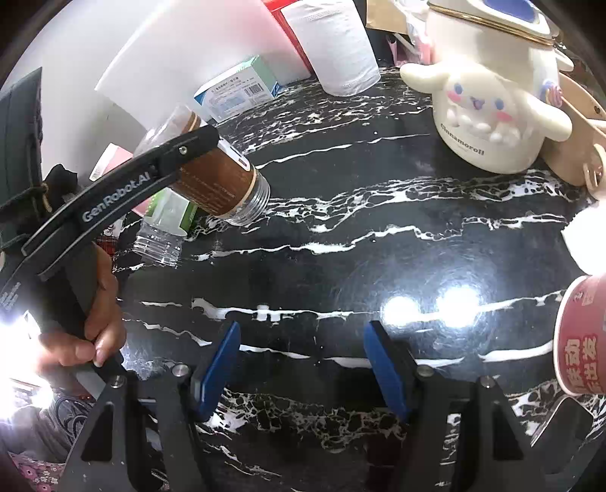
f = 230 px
Tell me the distance between the camera and pixel <292, 319>. A rough figure will do. Tell me briefly. Looks like 17 cm.
What's the depth to the counter near <341, 246>? A rough figure will do. Tell me briefly. It's roughly 17 cm from the lens.
Distance of pixel <461, 372> from the lens? A rough figure will do. Tell me briefly. About 11 cm from the camera.
Verify: pixel <174, 225> has smaller depth from the camera than pixel <191, 79>. (Y/N) Y
What's the distance between the counter near <341, 246> and pixel <292, 319>? A rough figure will do. Tell me briefly. About 6 cm apart.
Is pixel <256, 340> or is pixel <113, 193> the farther one from the camera? Tell me briefly. Pixel <256, 340>.
Please determine how far apart pixel <461, 372> and pixel <191, 79> are. A rough figure will do. Tell me briefly. Just about 50 cm.
Could you tell me how far apart pixel <113, 193> and pixel <174, 225> really are? A rough figure will do. Tell me briefly. About 17 cm.
